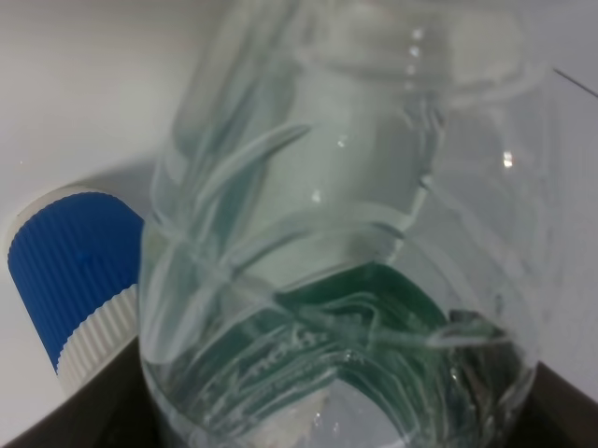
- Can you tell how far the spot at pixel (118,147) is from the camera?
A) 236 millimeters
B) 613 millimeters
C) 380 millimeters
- A) 236 millimeters
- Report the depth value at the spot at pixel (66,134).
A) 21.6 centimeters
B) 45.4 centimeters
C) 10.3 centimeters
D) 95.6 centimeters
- A) 21.6 centimeters
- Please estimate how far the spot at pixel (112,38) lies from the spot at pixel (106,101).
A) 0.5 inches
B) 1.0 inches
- B) 1.0 inches
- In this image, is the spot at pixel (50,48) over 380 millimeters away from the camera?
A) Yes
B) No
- B) No
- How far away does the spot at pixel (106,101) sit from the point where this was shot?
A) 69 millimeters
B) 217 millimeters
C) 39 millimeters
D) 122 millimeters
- B) 217 millimeters
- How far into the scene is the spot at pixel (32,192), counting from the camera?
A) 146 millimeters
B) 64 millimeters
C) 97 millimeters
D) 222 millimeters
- D) 222 millimeters
